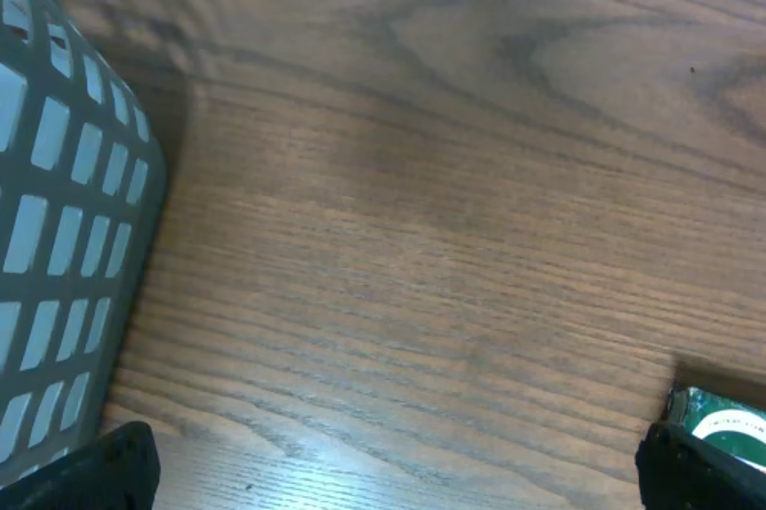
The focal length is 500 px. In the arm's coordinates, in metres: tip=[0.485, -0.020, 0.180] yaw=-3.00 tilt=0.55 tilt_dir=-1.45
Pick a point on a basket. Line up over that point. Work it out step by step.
Basket: pixel (6, 230)
Going straight down, the gripper lands at: (387, 366)
Gap right in the picture ≈ -0.120 m
Gap up in the picture ≈ 0.052 m
Picture right, in the arm's axes = (cos(yaw), sin(yaw)) = (cos(-3.00), sin(-3.00)) = (-0.990, -0.141)
Picture up, in the arm's axes = (-sin(yaw), cos(yaw)) = (0.141, -0.990)
Move = gap right × picture right + gap up × picture up = -0.120 × (-0.990, -0.141) + 0.052 × (0.141, -0.990) = (0.126, -0.035) m
Goal = tip + move = (0.485, -0.020) + (0.126, -0.035) = (0.611, -0.055) m
Length of the move = √(0.126² + (-0.035)²) = 0.131 m
Lined up to begin with (within 0.02 m)? 0.131 ≥ 0.02, so no
